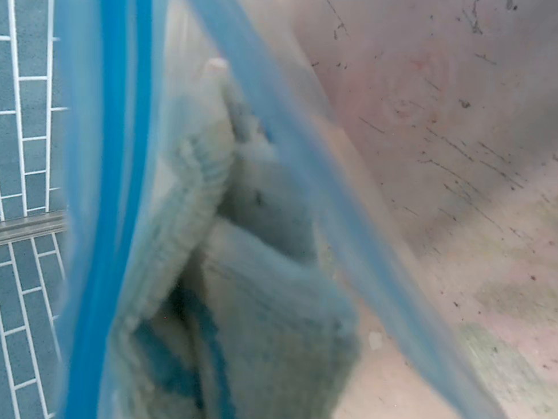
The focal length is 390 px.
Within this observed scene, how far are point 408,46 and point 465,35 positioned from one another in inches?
1.05

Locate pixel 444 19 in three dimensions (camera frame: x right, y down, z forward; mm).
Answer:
(74, -80, 185)

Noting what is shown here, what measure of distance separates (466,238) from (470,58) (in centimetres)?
7.6

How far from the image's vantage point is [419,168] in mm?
209

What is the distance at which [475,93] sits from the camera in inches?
7.19

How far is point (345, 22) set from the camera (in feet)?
0.736

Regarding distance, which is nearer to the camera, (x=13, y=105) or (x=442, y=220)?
(x=442, y=220)

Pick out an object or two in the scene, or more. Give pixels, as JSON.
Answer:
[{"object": "folded towel", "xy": [262, 345]}]

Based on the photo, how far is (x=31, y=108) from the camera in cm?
50.8

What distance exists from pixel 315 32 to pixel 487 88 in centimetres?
10.7

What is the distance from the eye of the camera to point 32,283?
70.5cm

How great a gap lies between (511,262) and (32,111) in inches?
23.04

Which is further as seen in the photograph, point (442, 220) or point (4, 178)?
point (4, 178)

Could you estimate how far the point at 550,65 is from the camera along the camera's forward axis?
0.529 ft

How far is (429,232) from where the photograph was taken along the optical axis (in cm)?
21.2

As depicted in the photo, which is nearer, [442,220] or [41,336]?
[442,220]

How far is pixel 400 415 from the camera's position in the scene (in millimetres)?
252

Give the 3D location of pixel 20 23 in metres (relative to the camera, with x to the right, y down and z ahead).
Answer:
(-0.298, -0.200, 0.401)
